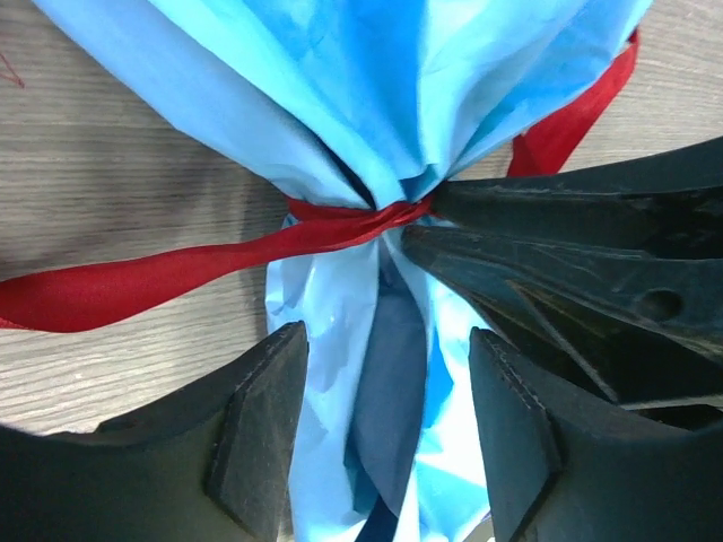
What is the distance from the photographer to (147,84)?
11.0 centimetres

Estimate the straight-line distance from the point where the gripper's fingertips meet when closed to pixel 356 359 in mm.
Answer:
23

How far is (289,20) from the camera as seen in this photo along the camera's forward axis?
0.116m

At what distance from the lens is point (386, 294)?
17.0cm

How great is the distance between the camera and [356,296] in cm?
16.4

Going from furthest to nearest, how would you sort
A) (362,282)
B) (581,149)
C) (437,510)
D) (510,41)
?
(581,149) → (437,510) → (362,282) → (510,41)

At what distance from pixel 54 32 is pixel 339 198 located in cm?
8.6

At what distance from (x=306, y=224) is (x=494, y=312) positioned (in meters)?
0.065

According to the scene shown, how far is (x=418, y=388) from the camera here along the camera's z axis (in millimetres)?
161

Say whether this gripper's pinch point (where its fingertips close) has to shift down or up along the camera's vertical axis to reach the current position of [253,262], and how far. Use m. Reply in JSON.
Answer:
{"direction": "up", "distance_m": 0.021}

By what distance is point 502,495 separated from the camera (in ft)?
0.342

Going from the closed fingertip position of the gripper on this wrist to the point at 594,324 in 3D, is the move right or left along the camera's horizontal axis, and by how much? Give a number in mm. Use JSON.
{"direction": "right", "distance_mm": 59}

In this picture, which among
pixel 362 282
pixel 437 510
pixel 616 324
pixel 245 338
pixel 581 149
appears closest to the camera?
pixel 616 324

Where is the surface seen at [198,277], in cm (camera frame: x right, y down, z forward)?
(-5.1, 0.2, 15.6)

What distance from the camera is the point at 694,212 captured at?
0.115 meters

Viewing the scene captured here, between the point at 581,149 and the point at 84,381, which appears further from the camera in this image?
the point at 581,149

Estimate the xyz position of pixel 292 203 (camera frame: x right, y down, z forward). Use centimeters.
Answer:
(-2.2, -2.1, 15.5)

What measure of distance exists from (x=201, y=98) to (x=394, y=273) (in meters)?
0.082

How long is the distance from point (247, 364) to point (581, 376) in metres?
0.094

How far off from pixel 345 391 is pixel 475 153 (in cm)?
9.0

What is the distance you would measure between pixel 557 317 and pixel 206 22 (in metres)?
0.112

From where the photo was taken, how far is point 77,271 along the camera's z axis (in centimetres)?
15.5

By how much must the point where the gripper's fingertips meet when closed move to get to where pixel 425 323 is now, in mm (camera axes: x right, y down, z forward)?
(15, -1, 15)

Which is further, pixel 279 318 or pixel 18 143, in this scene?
pixel 279 318

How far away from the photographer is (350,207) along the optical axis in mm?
147

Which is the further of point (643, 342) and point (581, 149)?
point (581, 149)

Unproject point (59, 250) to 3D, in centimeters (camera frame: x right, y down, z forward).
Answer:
(-9.2, -0.6, 15.4)
